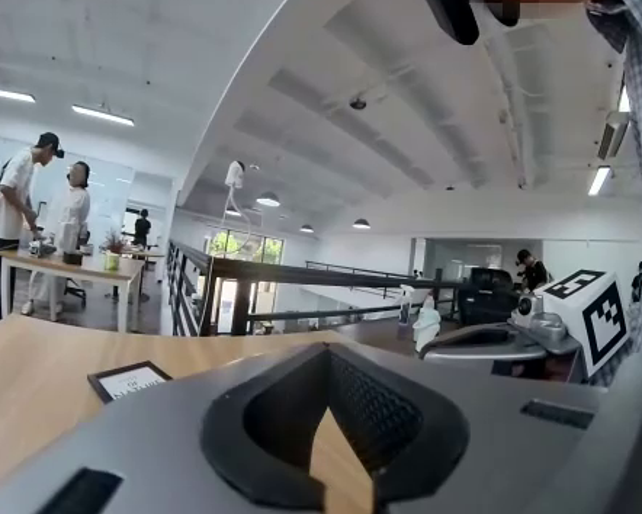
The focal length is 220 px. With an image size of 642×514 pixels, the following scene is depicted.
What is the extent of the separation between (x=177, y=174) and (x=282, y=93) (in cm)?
319.3

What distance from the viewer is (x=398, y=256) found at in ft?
18.13

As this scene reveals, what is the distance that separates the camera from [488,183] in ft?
14.31

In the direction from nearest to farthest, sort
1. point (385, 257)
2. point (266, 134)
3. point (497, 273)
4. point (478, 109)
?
point (497, 273), point (478, 109), point (266, 134), point (385, 257)

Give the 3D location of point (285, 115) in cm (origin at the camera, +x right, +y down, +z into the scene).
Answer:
(-66.6, -255.5, 347.9)

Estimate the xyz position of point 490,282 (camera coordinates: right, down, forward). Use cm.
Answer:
(116.9, 19.8, 129.2)

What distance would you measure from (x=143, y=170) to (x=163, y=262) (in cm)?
206.0

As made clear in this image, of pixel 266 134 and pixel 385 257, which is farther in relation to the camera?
pixel 385 257

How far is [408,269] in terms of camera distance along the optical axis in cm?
534.8

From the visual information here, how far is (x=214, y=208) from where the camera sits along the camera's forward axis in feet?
20.25

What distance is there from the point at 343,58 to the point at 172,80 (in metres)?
2.88

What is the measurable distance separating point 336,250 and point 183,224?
4467 mm

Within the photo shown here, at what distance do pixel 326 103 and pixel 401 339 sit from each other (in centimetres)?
368.6

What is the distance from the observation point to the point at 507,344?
15.6 cm

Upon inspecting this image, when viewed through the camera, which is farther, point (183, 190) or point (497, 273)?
point (183, 190)

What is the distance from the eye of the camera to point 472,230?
459.7 centimetres

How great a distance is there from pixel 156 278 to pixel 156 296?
4.996 feet

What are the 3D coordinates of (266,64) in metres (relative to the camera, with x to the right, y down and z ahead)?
(-0.341, -1.149, 1.019)

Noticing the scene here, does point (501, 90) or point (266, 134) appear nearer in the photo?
point (501, 90)

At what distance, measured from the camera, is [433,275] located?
18.150 ft

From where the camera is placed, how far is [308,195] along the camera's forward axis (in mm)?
6500

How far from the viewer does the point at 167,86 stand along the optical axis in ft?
8.96

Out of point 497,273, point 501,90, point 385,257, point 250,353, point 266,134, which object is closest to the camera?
point 250,353
